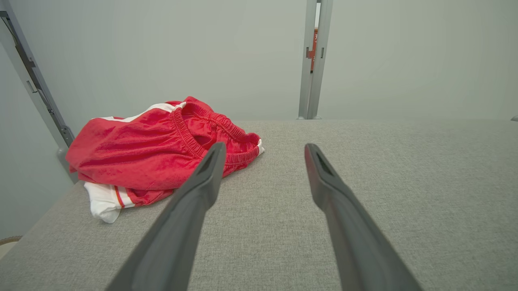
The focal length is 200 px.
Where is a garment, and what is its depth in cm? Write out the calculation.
Location: (154, 153)
Edges: (81, 179), (228, 118)
Size in the image = √((228 - 81)² + (179 - 118)²) = 159 px
Physical size ≈ 23.1 cm
Depth = focal length · physical size / size in the image = 200 · 23.1 / 159 = 29.1 cm
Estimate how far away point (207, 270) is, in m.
0.188
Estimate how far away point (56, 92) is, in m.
0.732
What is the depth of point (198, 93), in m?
0.749
